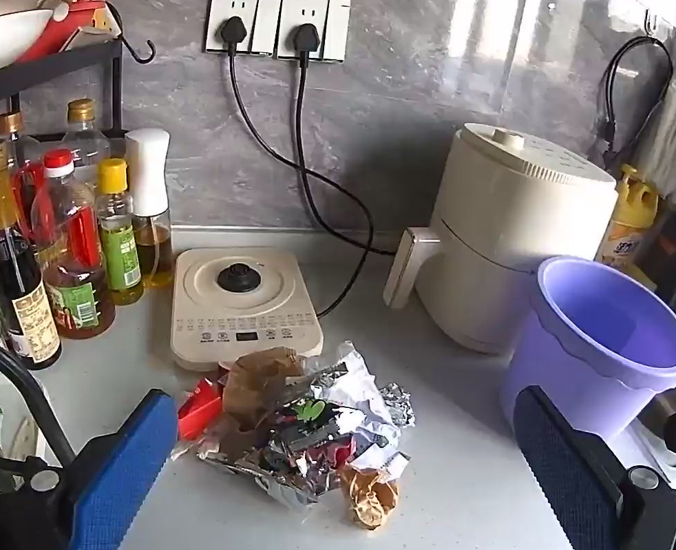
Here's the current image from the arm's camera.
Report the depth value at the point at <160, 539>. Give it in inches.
About 10.6 inches.
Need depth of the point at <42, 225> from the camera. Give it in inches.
About 13.9 inches.
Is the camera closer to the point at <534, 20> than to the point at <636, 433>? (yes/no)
No.
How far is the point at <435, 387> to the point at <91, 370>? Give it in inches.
About 15.1 inches.
